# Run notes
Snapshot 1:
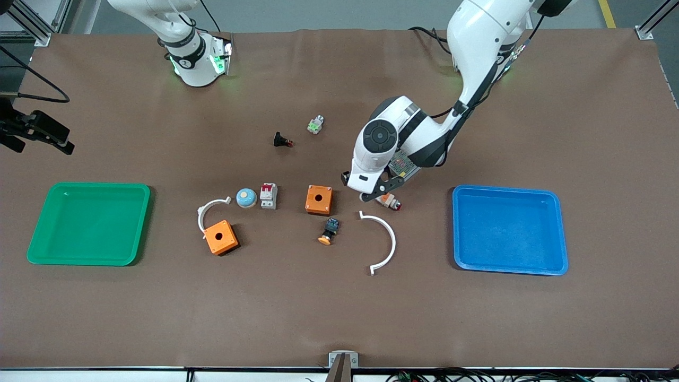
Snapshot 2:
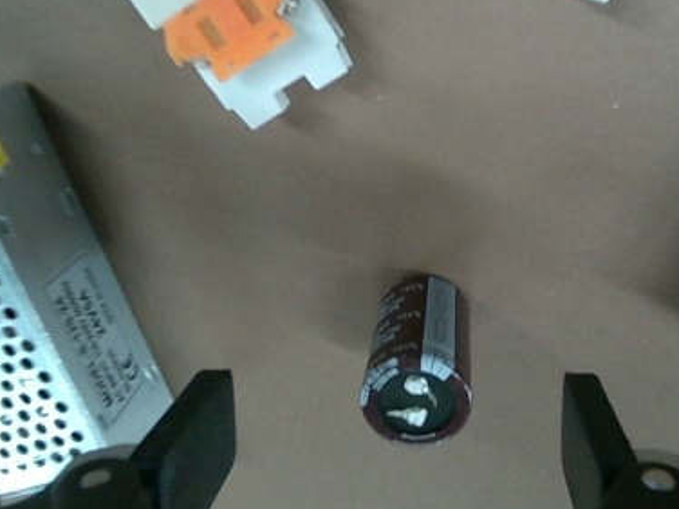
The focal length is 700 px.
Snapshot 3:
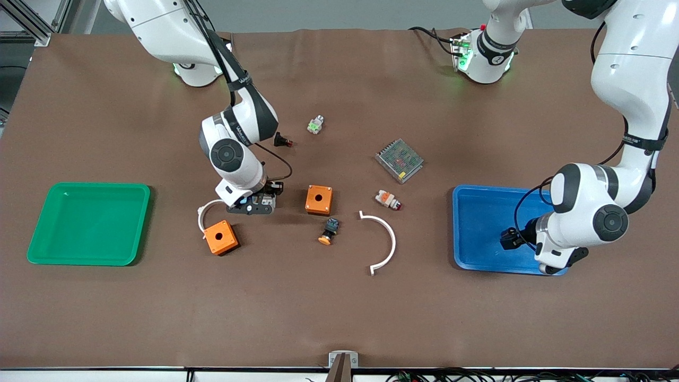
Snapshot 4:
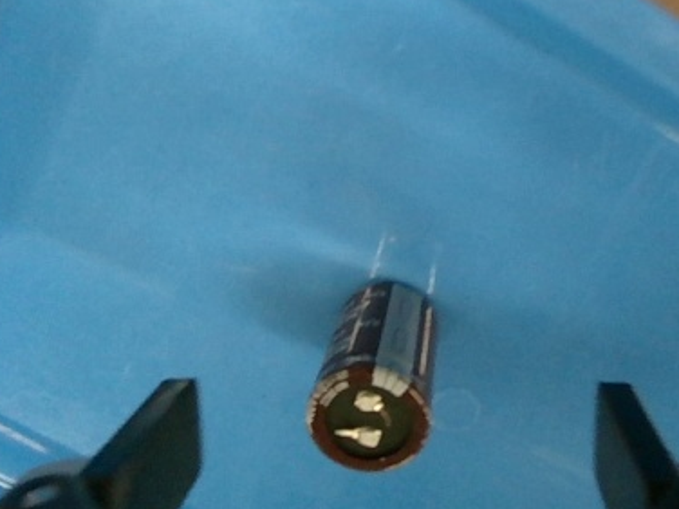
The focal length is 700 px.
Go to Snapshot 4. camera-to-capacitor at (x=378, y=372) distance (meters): 0.167
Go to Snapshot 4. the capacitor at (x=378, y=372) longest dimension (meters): 0.054
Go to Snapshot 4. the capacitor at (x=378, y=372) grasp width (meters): 0.028
